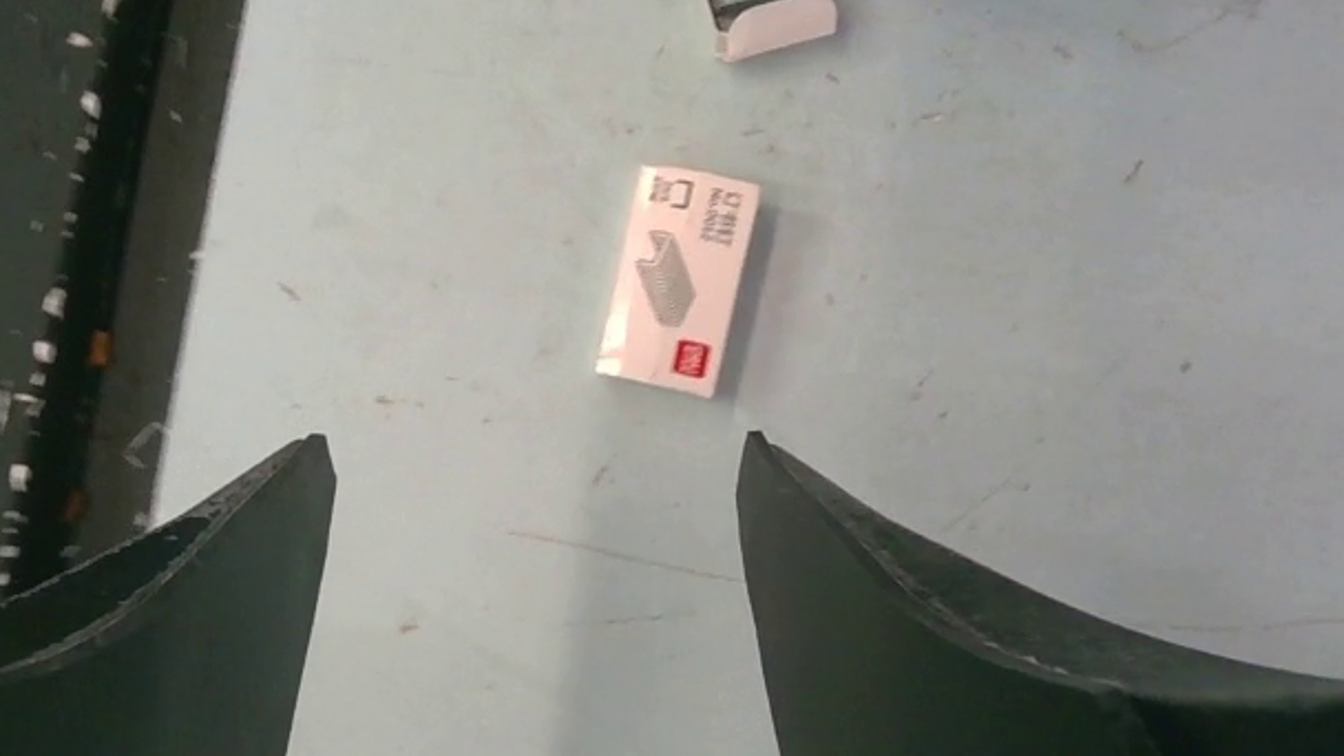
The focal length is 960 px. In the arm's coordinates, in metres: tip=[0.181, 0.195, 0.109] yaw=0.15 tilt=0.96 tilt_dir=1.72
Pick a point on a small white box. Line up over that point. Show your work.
Small white box: pixel (693, 206)
Spot straight below the gripper: (529, 447)
Gap right in the image ≈ 0.040 m
Gap up in the image ≈ 0.060 m
Image right, in the arm's axes = (cos(yaw), sin(yaw)) = (cos(0.15), sin(0.15)) = (0.989, 0.149)
Image up, in the arm's axes = (-sin(yaw), cos(yaw)) = (-0.149, 0.989)
Move = gap right × image right + gap up × image up = 0.040 × (0.989, 0.149) + 0.060 × (-0.149, 0.989) = (0.031, 0.065) m
New position = tip + move = (0.181, 0.195) + (0.031, 0.065) = (0.212, 0.260) m
Length of the move = √(0.031² + 0.065²) = 0.072 m
Lined up before the move (within 0.02 m)? 0.072 ≥ 0.02, so no
